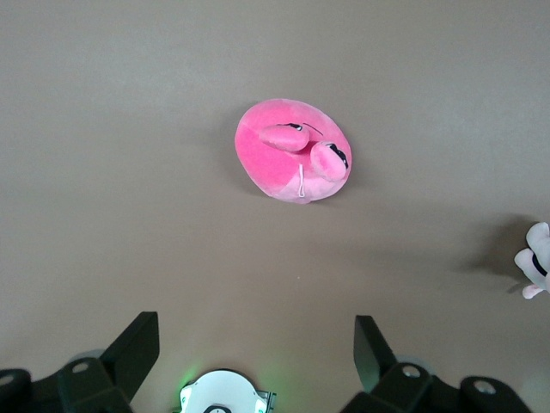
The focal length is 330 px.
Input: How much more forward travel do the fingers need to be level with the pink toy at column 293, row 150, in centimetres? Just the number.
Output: 26.9
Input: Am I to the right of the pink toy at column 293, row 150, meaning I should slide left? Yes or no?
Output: no
